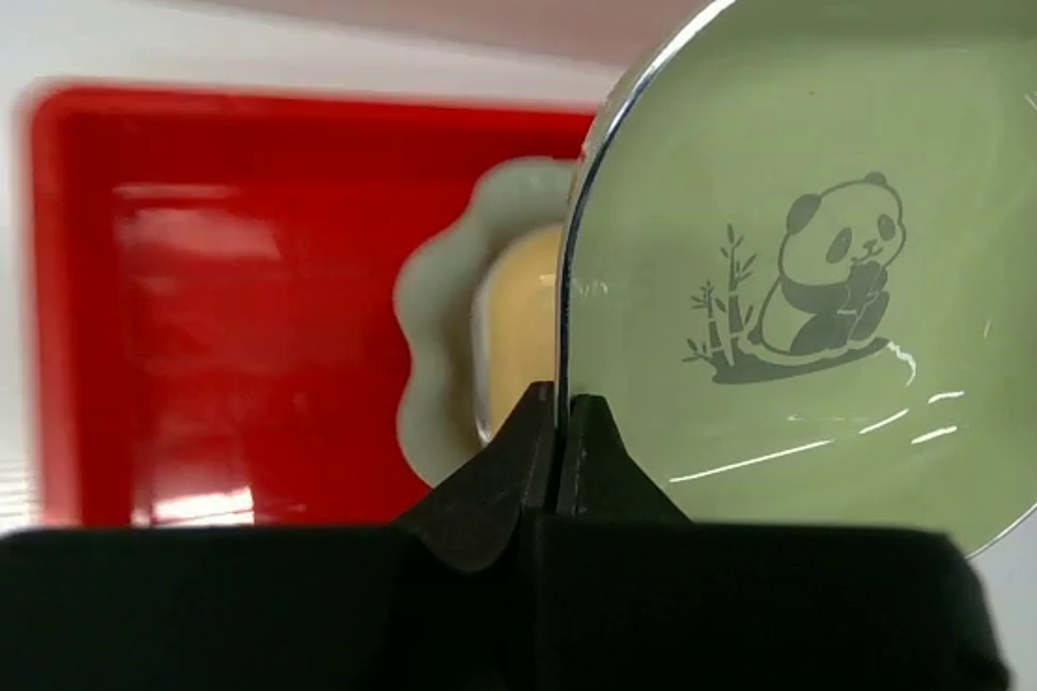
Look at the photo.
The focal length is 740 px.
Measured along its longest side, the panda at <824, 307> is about five centimetres.
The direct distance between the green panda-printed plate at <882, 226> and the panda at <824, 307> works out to two centimetres.
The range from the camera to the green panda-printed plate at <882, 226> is seventeen centimetres.
